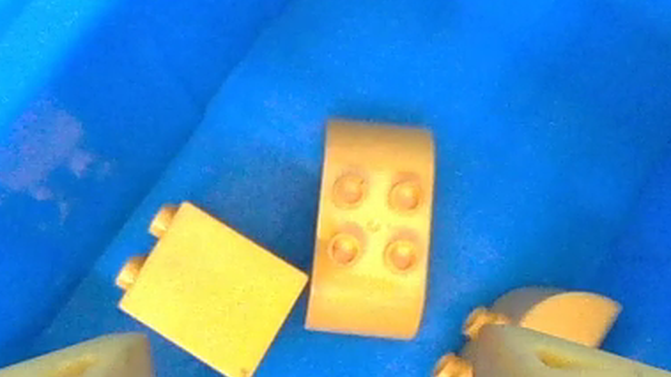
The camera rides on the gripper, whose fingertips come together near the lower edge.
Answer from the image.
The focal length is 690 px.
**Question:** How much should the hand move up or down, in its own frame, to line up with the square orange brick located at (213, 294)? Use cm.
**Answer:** The up/down move of the end effector in its own frame that lines it up with the square orange brick located at (213, 294) is 4.8 cm down.

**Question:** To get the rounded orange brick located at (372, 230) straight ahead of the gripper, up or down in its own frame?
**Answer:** For pointing at the rounded orange brick located at (372, 230), the required vertical shift in the tool frame is down.

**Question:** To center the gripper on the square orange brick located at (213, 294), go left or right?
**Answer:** To center on the square orange brick located at (213, 294), the arm must translate left.

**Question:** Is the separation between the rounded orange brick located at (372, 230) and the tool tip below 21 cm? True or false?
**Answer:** True

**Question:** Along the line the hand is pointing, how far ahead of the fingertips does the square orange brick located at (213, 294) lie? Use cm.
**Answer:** Along the tool axis, the square orange brick located at (213, 294) sits beyond the tool tip by 6.9 cm.

